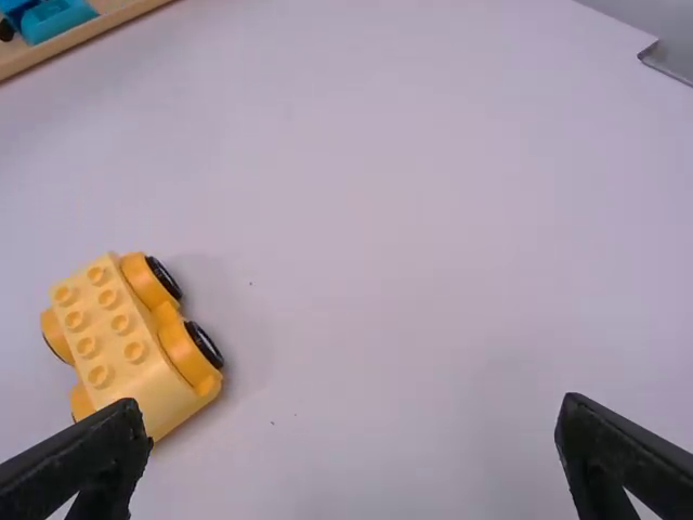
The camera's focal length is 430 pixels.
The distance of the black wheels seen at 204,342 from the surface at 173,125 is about 0.188 m.
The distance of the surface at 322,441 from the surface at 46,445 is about 0.130 m.
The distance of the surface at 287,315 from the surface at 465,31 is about 0.257 m.
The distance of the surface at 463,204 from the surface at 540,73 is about 0.127 m.
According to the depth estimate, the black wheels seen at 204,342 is 0.192 m from the camera.
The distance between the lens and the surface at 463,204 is 0.240 m.
